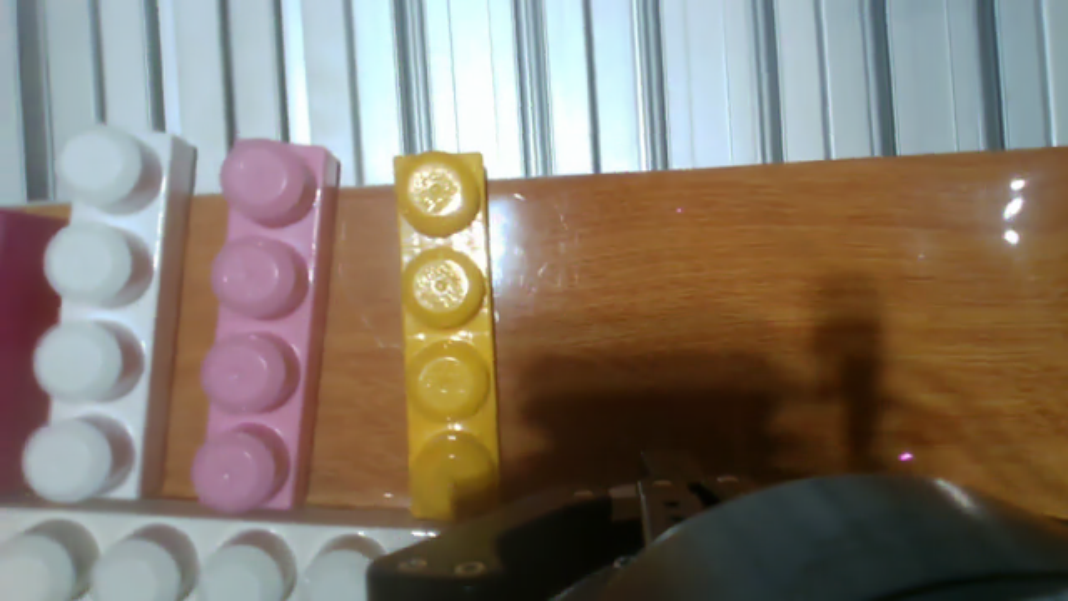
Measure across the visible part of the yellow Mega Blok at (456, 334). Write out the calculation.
True size ~ 3.0 cm
Edges: (406, 337), (492, 333)
Size in the image = sqrt((492 - 406)**2 + (337 - 333)**2) = 86 px
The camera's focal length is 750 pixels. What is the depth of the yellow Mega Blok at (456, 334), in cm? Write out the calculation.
Depth = focal length * true size / size in the image = 750 * 3.0 / 86 = 26.2 cm
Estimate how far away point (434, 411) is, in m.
0.245
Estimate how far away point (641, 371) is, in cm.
28.6
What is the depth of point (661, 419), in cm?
28.6
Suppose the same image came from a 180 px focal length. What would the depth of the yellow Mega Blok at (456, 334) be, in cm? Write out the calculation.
Depth = focal length * true size / size in the image = 180 * 3.0 / 86 = 6.3 cm
